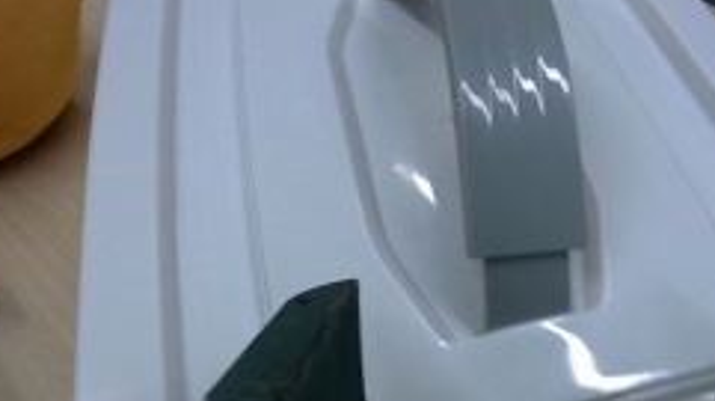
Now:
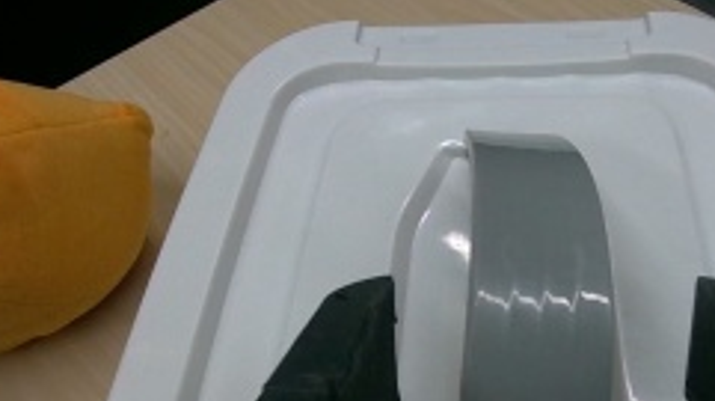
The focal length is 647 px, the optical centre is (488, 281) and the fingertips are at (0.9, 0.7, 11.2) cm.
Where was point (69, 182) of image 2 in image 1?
out of view
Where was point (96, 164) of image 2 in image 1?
[22, 3]
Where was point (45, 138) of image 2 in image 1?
out of view
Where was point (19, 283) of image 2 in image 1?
out of view
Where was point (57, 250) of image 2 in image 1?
out of view
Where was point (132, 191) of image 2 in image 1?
[58, 39]
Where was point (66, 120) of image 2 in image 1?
out of view
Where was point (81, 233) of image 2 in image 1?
[3, 61]
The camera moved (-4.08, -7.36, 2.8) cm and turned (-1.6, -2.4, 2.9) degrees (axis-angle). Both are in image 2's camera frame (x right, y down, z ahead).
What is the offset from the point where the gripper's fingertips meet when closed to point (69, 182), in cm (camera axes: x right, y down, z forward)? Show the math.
In image 1: out of view, so can't triangulate
Depth by eye ≈ 24.8 cm
Right of the camera = (x - centre x) · depth / focal length = (69 - 488) · 24.8 / 647 = -16.1 cm
Down from the camera = (y - centre y) · depth / focal length = (182 - 281) · 24.8 / 647 = -3.8 cm
From the fingertips = (right, down, depth) - fingertips = (-16.1, -3.8, 24.8) - (0.9, 0.7, 11.2) = (-17.0, -4.5, 13.6) cm
Between the fingers? no
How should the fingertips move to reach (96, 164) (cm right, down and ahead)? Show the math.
In image 1: (22, 3)
Lens distortion: small
Corrected for the turn = (22, 3) rotated by (1.6, 2.4, -2.9) degrees = (43, 13)
Disparity in y = 13 - 164 = -151 px
Pixels from centre = 13 - 281 = -268 px
Depth = (focal length · move down - pixels from centre · move ahead) / disparity = (647 · (-7.36) - (-268) · 2.8) / (-151) = (-4761.92 - (-750.4)) / (-151) = -4011.52 / (-151) = 26.6 cm
Right of the camera ≈ -16.3 cm
Down from the camera ≈ -4.8 cm
From the fingertips = (right, down, depth) - fingertips = (-16.3, -4.8, 26.6) - (0.9, 0.7, 11.2) = (-17.2, -5.5, 15.4) cm
Between the fingers? no
